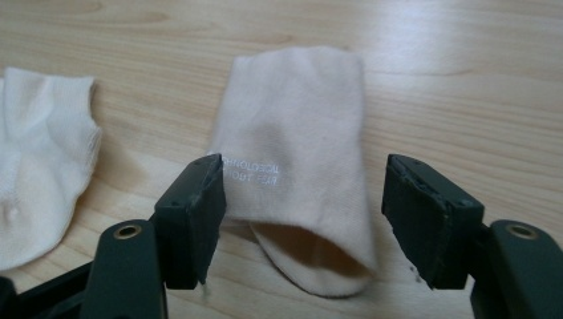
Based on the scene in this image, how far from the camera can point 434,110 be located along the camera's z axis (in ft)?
0.458

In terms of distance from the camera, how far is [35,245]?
0.115 m

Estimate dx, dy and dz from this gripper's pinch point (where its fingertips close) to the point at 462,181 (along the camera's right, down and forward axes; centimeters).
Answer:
(6.8, 0.3, 0.9)

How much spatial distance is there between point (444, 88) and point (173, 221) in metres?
0.144

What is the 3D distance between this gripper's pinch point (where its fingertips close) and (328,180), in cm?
2.0

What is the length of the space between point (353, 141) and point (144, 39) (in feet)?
0.492

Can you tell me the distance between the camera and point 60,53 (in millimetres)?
173

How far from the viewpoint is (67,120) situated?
127 millimetres

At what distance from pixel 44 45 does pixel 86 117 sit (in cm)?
9.8

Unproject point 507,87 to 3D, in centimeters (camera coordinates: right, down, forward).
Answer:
(11.5, -3.6, 14.5)

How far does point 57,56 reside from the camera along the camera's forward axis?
171 mm

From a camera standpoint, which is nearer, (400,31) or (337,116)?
(337,116)

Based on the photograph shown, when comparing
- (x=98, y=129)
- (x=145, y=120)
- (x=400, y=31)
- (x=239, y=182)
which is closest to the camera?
(x=239, y=182)

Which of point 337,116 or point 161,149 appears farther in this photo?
point 161,149

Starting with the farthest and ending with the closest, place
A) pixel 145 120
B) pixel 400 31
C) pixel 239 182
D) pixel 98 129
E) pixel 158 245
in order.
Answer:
pixel 400 31 > pixel 145 120 > pixel 98 129 > pixel 239 182 > pixel 158 245

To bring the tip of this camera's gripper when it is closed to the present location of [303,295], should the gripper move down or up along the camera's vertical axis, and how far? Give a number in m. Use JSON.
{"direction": "down", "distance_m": 0.042}

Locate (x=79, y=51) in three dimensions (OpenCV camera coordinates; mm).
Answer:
(-122, -65, 173)

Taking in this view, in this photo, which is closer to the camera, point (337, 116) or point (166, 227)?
point (166, 227)

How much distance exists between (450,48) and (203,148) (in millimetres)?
145

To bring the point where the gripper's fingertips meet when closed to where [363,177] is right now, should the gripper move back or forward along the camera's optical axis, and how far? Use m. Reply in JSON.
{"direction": "back", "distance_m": 0.021}

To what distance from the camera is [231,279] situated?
0.106 meters

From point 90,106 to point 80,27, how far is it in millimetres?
73

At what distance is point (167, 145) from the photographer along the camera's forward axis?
13.7 centimetres

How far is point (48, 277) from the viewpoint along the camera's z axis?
10.9cm

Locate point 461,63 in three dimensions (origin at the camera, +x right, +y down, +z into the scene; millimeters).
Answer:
(97, -52, 154)

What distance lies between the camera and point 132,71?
0.162m

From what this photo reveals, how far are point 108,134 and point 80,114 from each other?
0.016 meters
